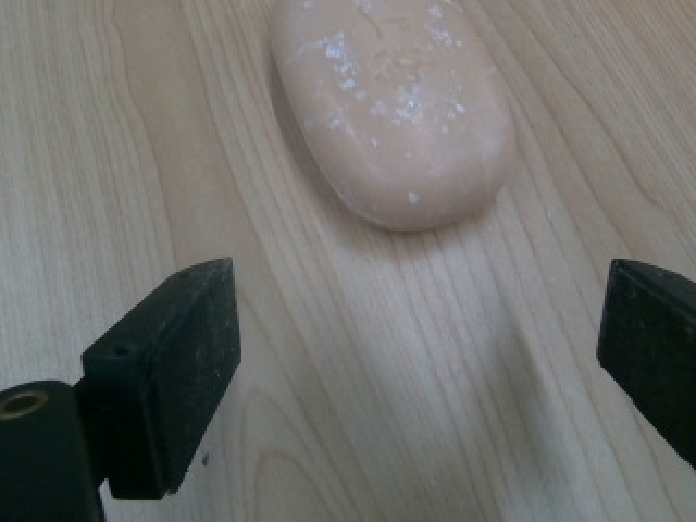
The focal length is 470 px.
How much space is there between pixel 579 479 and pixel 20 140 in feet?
0.598

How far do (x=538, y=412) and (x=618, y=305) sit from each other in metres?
0.047

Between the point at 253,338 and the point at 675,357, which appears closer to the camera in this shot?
the point at 675,357

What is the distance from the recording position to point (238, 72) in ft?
0.503

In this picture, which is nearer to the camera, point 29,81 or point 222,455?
point 222,455

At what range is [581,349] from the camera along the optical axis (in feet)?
0.408

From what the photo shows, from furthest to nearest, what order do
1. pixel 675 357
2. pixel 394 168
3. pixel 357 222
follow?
pixel 357 222
pixel 394 168
pixel 675 357

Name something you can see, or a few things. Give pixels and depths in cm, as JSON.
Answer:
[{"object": "bar", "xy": [394, 103], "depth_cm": 11.8}]

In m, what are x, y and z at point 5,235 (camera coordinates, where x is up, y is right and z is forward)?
(0.007, -0.094, 0.137)

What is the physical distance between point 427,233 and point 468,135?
0.100 feet

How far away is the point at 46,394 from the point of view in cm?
6.5

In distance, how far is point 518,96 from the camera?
150mm

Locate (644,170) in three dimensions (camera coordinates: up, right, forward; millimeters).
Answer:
(28, 93, 142)

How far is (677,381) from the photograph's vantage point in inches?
2.80

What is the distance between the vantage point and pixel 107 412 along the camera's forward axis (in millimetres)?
66

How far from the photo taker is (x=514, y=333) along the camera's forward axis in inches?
4.95

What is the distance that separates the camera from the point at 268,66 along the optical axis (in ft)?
0.505
